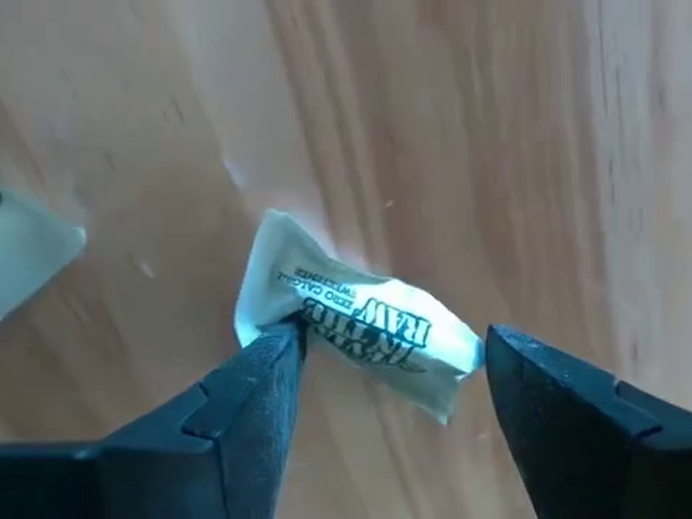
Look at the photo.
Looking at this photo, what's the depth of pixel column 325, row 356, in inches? 4.3 inches
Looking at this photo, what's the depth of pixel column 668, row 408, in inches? 2.5 inches
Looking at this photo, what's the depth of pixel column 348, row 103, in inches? 3.6 inches
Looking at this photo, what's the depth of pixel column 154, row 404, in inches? 4.3 inches
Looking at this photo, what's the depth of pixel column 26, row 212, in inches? 3.6 inches
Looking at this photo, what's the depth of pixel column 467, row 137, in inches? 3.7 inches
